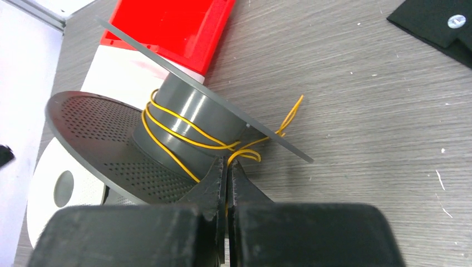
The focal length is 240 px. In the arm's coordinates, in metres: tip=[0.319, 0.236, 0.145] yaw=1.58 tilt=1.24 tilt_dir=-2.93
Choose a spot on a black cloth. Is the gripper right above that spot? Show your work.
Black cloth: pixel (420, 16)
Spot straight below the gripper: (291, 185)
Gap right in the picture ~ 0.141 m
Gap up in the picture ~ 0.152 m
Picture right, in the arm's axes = (cos(yaw), sin(yaw)) = (cos(1.58), sin(1.58)) = (-0.009, 1.000)
Picture up, in the arm's axes = (-sin(yaw), cos(yaw)) = (-1.000, -0.009)
Move = gap right * picture right + gap up * picture up = 0.141 * (-0.009, 1.000) + 0.152 * (-1.000, -0.009) = (-0.153, 0.140) m
Goal = tip + move = (0.319, 0.236) + (-0.153, 0.140) = (0.166, 0.376) m
Length of the move = sqrt((-0.153)**2 + 0.140**2) = 0.207 m
Lined up (within 0.02 m)? 0.207 >= 0.02, so no
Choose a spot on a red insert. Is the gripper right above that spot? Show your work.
Red insert: pixel (176, 26)
Spot straight below the gripper: (291, 185)
Gap right in the picture ~ -0.175 m
Gap up in the picture ~ 0.277 m
Picture right, in the arm's axes = (cos(yaw), sin(yaw)) = (cos(1.58), sin(1.58)) = (-0.009, 1.000)
Picture up, in the arm's axes = (-sin(yaw), cos(yaw)) = (-1.000, -0.009)
Move = gap right * picture right + gap up * picture up = -0.175 * (-0.009, 1.000) + 0.277 * (-1.000, -0.009) = (-0.275, -0.177) m
Goal = tip + move = (0.319, 0.236) + (-0.275, -0.177) = (0.044, 0.059) m
Length of the move = sqrt((-0.275)**2 + (-0.177)**2) = 0.327 m
Lined up (within 0.02 m)? 0.327 >= 0.02, so no
